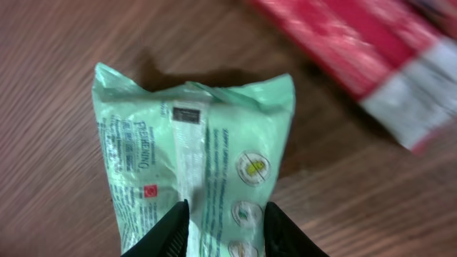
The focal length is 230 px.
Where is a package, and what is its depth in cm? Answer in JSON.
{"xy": [372, 42], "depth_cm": 7.3}
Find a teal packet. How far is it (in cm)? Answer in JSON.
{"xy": [194, 136], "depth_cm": 8.7}
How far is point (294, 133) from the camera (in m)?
0.10
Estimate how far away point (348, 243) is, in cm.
11.1
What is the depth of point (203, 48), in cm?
10.0
